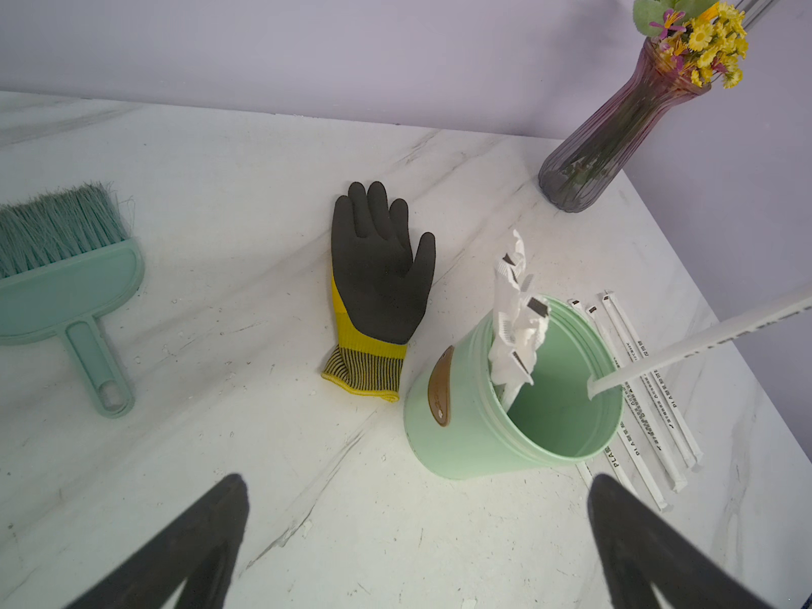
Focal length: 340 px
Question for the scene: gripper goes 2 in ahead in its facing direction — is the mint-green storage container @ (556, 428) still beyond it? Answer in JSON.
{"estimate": true}

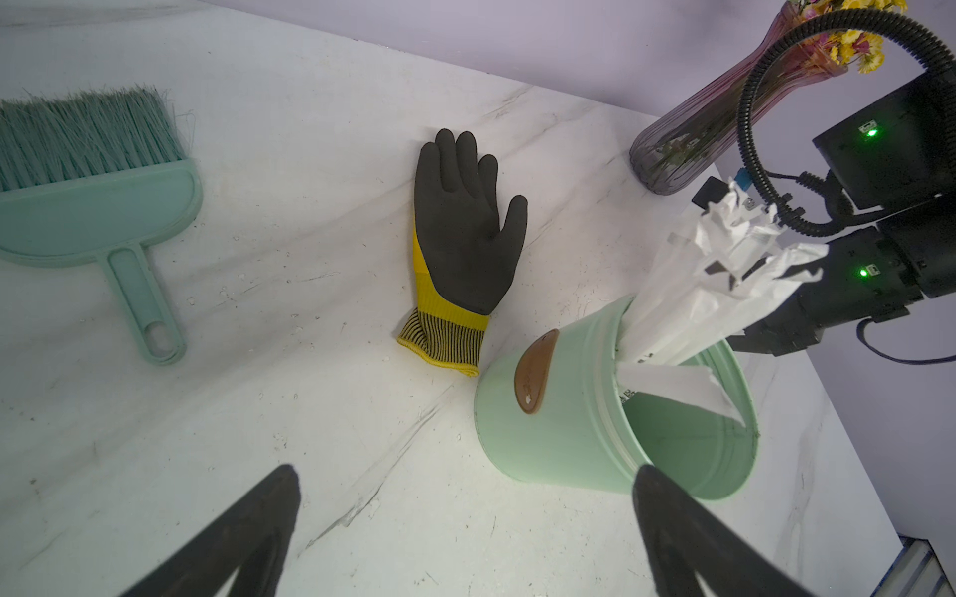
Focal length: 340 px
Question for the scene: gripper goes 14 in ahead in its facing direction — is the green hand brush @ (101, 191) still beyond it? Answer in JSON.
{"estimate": false}

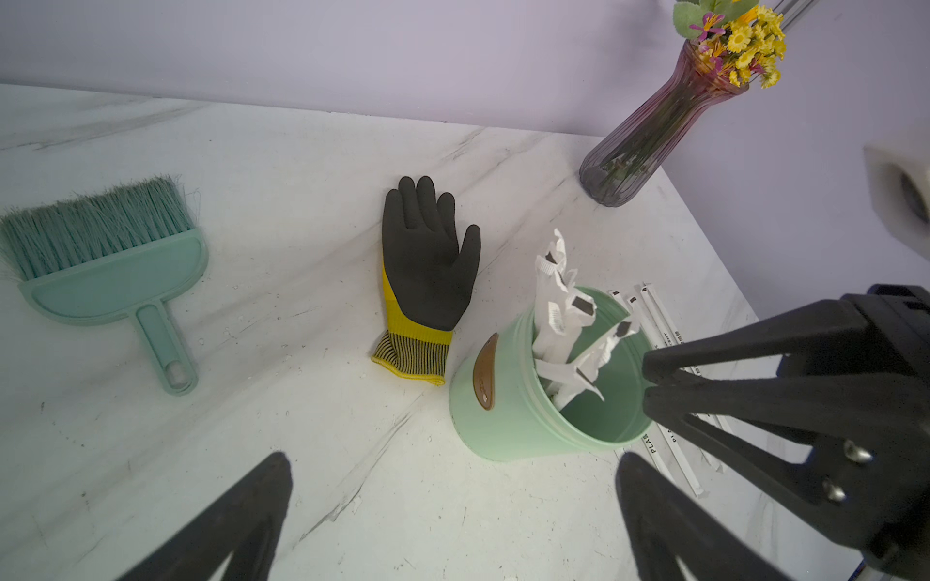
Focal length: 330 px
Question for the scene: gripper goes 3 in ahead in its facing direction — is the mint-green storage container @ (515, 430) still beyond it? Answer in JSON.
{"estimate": true}

